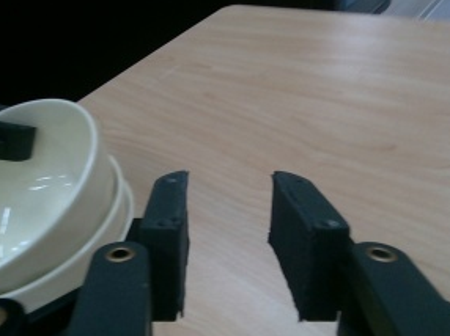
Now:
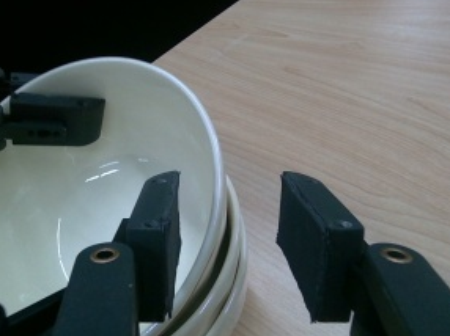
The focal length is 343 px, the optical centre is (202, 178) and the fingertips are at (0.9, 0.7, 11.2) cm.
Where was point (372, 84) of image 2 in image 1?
[268, 106]
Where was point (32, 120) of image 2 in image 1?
out of view
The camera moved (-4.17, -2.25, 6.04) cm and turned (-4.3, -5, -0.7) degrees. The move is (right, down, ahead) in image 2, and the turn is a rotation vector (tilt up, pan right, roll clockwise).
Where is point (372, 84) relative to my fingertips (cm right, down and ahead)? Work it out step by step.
In image 1: (268, 106)
Lens distortion: small
Without the rotation = (268, 106) rotated by (4.3, 5, 0.7) degrees = (302, 78)
Shift in x = 302 - 372 = -70 px
Pixels from centre = 302 - 202 = 100 px
Depth = (focal length × move right - pixels from centre × move ahead) / shift = (343 × (-4.17) - 100 × 6.04) / (-70) = (-1430.31 - 604) / (-70) = -2034.31 / (-70) = 29.1 cm
Right of the camera ≈ 14.6 cm
Down from the camera ≈ -8.1 cm
From the fingertips = (right, down, depth) - fingertips = (14.6, -8.1, 29.1) - (0.9, 0.7, 11.2) = (13.7, -8.8, 17.9) cm
Is that point where the fingertips would close? no
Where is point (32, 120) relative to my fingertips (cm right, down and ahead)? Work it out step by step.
In image 1: out of view, so can't triangulate
Depth ≈ 14.6 cm
Right of the camera = (x - centre x) × depth / focal length = (32 - 202) × 14.6 / 343 = -7.2 cm
Down from the camera = (y - centre y) × depth / focal length = (120 - 178) × 14.6 / 343 = -2.5 cm
From the fingertips = (right, down, depth) - fingertips = (-7.2, -2.5, 14.6) - (0.9, 0.7, 11.2) = (-8.1, -3.2, 3.4) cm
Is that point where the fingertips would close? no
